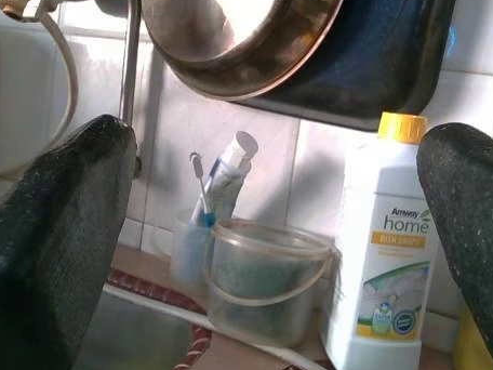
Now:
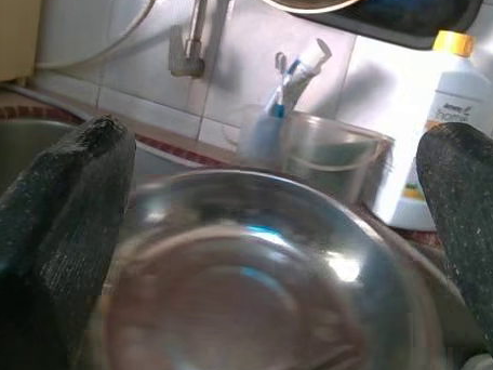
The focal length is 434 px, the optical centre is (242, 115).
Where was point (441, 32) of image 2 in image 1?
[384, 115]
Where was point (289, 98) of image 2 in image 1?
[220, 203]
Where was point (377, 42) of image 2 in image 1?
[323, 125]
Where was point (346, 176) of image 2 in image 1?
[282, 309]
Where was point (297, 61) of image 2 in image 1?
[218, 160]
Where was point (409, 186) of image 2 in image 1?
[361, 321]
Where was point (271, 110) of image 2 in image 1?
[199, 220]
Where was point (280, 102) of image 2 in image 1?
[206, 210]
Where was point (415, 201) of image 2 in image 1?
[372, 341]
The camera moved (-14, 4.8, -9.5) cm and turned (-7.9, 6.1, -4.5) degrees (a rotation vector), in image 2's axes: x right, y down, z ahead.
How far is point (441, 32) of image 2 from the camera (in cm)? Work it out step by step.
Same point in image 1: (384, 115)
Lens distortion: small
With the camera's turn undone = (384, 115) rotated by (7.9, -6.1, 4.5) degrees = (337, 65)
Disparity in x = 337 − 441 = -104 px
Pixels from centre = 337 − 242 = 95 px
Depth = (focal length × move right − pixels from centre × move ahead) / disparity = (434 × (-14) − 95 × (-9.5)) / (-104) = (-6076 − (-902.5)) / (-104) = -5173.5 / (-104) = 49.7 cm
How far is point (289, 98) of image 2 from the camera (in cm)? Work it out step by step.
Same point in image 1: (220, 203)
Lens distortion: small
With the camera's turn undone = (220, 203) rotated by (7.9, -6.1, 4.5) degrees = (170, 139)
Disparity in x = 170 − 289 = -119 px
Pixels from centre = 170 − 242 = -72 px
Depth = (focal length × move right − pixels from centre × move ahead) / disparity = (434 × (-14) − (-72) × (-9.5)) / (-119) = (-6076 − 684) / (-119) = -6760 / (-119) = 56.8 cm
